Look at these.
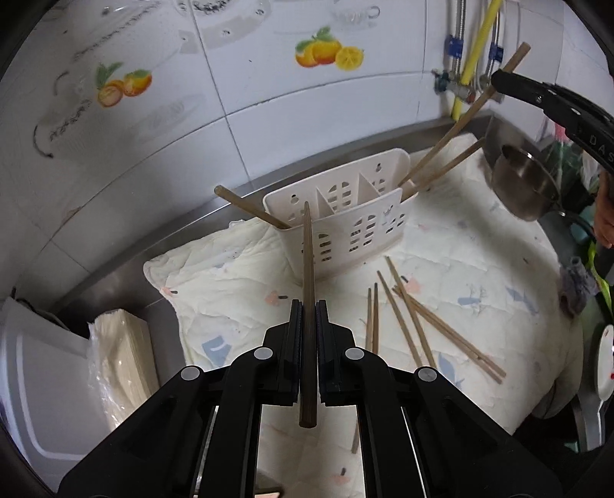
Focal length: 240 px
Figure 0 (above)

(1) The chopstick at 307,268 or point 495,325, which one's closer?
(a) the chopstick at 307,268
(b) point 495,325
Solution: (a) the chopstick at 307,268
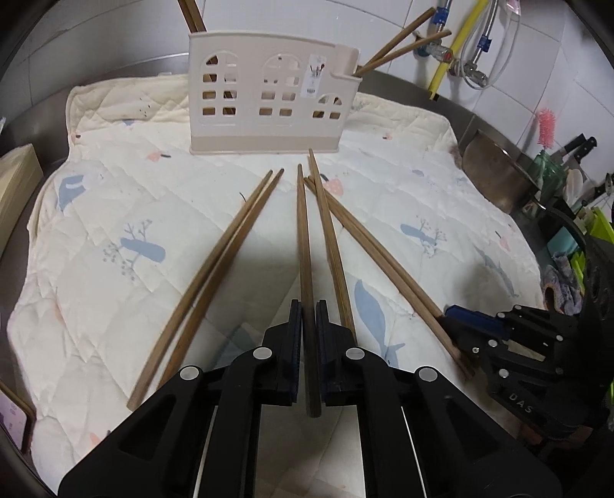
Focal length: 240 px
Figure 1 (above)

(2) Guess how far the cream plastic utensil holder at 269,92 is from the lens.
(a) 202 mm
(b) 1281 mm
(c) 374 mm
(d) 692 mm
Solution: (a) 202 mm
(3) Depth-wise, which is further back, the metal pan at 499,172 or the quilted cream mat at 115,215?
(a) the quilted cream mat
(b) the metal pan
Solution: (b) the metal pan
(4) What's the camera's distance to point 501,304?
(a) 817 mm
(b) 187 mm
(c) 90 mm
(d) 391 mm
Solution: (b) 187 mm
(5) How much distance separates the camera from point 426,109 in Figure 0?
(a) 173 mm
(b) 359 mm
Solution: (b) 359 mm
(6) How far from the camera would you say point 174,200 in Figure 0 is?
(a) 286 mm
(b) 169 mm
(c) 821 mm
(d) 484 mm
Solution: (a) 286 mm
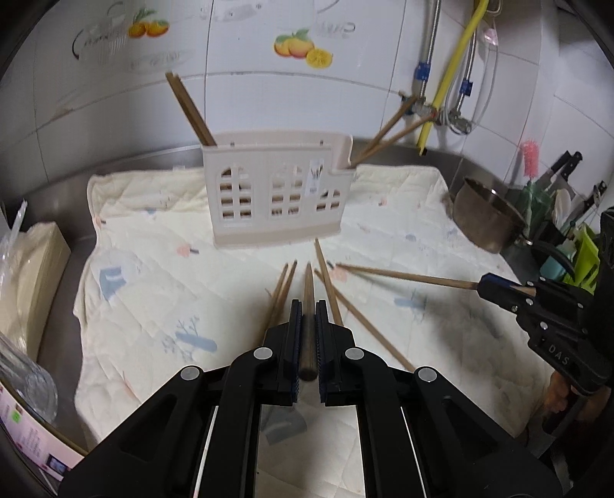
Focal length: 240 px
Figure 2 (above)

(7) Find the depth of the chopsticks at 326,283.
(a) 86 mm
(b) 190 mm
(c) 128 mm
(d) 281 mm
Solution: (d) 281 mm
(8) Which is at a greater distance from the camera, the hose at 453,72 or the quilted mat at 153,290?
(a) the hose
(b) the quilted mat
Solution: (a) the hose
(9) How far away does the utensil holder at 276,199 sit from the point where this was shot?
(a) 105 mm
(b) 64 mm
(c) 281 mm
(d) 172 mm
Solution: (c) 281 mm
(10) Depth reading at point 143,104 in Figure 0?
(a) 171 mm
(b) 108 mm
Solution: (a) 171 mm
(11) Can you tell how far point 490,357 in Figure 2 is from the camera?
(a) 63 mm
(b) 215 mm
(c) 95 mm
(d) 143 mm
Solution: (b) 215 mm
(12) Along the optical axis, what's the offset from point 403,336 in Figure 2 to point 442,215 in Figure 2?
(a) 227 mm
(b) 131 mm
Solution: (a) 227 mm
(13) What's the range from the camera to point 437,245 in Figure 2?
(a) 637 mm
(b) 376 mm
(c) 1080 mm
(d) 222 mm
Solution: (b) 376 mm
